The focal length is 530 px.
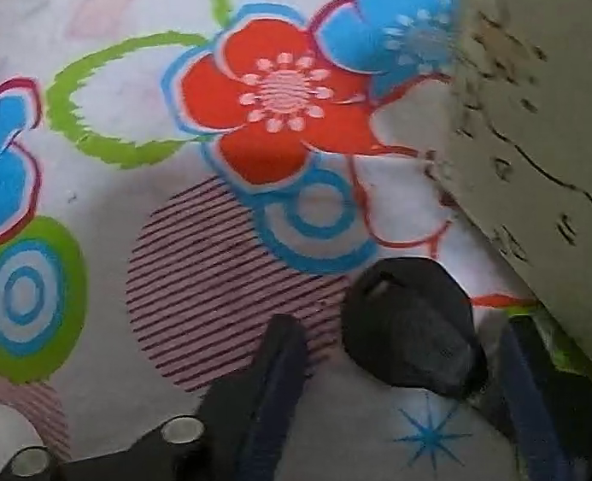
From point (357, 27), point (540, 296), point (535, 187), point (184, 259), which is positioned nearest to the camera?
point (535, 187)

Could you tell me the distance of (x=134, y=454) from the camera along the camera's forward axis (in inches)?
3.09

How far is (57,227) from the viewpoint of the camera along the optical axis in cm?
15.5

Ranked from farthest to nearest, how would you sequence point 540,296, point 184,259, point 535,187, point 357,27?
point 357,27
point 184,259
point 540,296
point 535,187

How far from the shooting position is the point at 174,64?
0.560 ft

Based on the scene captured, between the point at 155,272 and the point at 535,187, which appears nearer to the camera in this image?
the point at 535,187

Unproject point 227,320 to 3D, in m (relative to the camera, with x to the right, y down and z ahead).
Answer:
(-0.018, 0.021, 0.135)

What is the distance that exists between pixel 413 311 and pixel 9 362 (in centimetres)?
11.9

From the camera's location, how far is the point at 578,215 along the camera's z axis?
0.08 meters

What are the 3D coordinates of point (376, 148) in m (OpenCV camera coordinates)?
(0.022, -0.026, 0.146)

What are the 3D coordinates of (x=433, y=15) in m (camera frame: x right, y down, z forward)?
(0.044, -0.076, 0.161)

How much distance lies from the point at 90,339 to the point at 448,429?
9.8 cm

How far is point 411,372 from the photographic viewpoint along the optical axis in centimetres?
11.9

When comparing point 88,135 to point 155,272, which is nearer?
point 155,272

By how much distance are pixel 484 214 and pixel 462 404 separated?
0.05 meters

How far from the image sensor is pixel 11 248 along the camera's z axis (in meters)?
0.16

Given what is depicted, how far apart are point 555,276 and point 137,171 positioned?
12.1 centimetres

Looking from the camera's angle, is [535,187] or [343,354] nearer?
[535,187]

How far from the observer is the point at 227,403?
9.3 cm

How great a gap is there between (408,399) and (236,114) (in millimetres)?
97

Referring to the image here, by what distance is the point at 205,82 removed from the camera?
165mm

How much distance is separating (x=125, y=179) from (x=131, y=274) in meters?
0.03

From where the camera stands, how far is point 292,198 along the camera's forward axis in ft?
0.47
